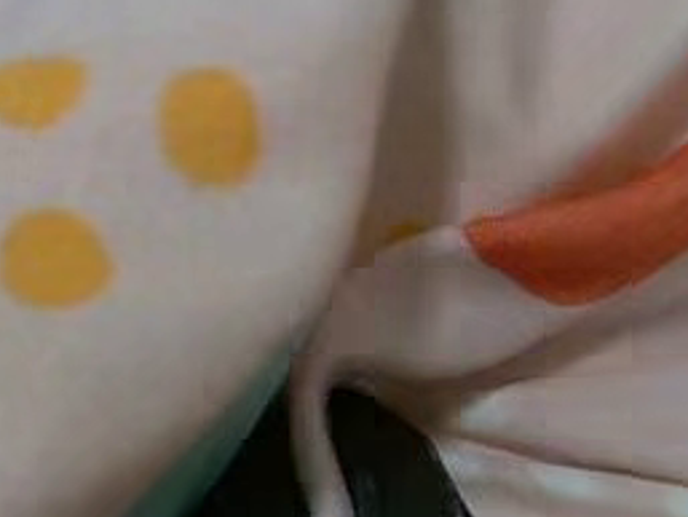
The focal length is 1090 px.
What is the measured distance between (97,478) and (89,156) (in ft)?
0.07

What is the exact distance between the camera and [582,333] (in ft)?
0.33

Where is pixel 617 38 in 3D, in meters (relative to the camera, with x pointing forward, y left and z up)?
(0.107, -0.025, 0.020)

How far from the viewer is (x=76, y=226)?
66 mm

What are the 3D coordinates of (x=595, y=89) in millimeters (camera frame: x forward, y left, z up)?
(105, -23, 15)

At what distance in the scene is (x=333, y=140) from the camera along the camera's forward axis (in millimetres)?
79

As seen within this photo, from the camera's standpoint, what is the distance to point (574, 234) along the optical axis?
0.10 meters

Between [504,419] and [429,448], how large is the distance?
0.02 metres

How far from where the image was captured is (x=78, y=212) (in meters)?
0.07

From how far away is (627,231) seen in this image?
96mm

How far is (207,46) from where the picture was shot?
0.254 ft

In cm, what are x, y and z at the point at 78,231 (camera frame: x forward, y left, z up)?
(6.5, 1.6, 0.2)

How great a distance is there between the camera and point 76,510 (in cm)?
6.2

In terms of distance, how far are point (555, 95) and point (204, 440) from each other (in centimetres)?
5.2

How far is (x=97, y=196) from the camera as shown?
0.219 ft

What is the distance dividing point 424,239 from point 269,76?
2.2 centimetres
